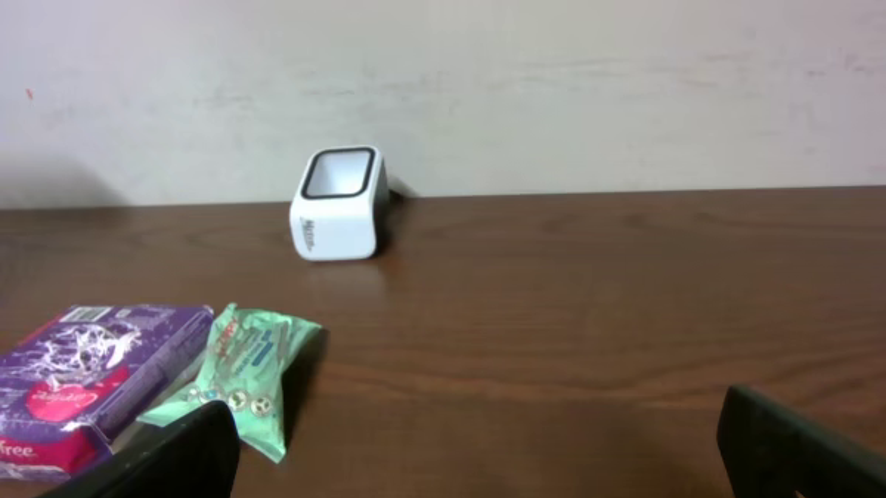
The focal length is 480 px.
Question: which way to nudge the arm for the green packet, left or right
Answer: Left.

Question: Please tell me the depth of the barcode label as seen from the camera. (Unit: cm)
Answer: About 35 centimeters.

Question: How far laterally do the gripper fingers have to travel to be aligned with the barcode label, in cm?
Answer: Left by 29 centimeters.

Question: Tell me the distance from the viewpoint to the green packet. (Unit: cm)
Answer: About 34 centimeters.

